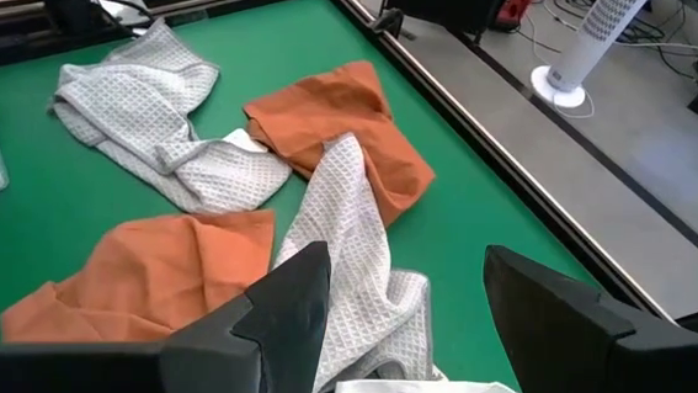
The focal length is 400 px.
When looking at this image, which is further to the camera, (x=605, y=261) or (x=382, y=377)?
(x=605, y=261)

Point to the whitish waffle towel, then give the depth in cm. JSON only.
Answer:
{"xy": [347, 238], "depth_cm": 41.3}

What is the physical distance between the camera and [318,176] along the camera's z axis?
439 mm

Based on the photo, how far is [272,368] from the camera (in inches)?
2.54

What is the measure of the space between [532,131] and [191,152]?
1.692 meters

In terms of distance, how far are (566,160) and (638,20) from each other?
5.029 feet

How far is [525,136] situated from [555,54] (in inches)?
28.09

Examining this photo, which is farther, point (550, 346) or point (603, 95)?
point (603, 95)

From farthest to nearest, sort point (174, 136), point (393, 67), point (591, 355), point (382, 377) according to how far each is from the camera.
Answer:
point (393, 67), point (174, 136), point (382, 377), point (591, 355)

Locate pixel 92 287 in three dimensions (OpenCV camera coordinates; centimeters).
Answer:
(-22.1, 7.9, 35.8)

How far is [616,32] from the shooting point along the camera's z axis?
162.1cm

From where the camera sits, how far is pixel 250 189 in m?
0.444

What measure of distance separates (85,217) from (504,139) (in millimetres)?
1635

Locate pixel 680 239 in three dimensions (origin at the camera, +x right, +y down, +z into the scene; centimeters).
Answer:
(136.8, 17.9, 154.9)

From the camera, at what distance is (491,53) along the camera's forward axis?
6.677 ft

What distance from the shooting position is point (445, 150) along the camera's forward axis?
1.747 ft

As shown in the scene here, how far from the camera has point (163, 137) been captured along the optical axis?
18.30 inches

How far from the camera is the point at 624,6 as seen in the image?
59.92 inches
